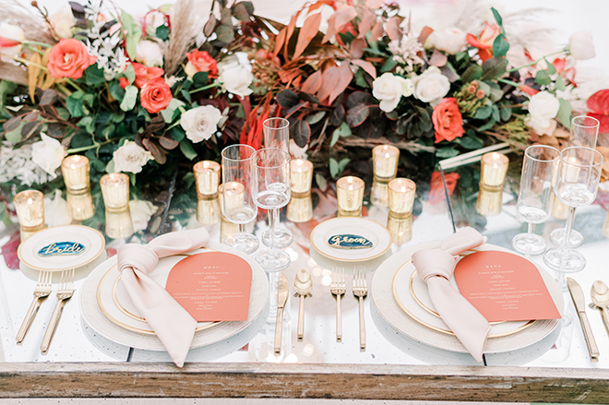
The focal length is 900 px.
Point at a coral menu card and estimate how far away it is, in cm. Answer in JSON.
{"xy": [504, 287], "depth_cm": 142.5}
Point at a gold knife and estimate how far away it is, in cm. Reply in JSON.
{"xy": [583, 317], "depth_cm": 140.4}
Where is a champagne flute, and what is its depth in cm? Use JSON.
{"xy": [282, 143], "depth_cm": 166.2}
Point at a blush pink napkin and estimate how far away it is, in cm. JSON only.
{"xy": [157, 294], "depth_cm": 138.8}
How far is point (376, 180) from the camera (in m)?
1.849
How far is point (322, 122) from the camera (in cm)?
193.2
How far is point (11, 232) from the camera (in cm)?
164.2
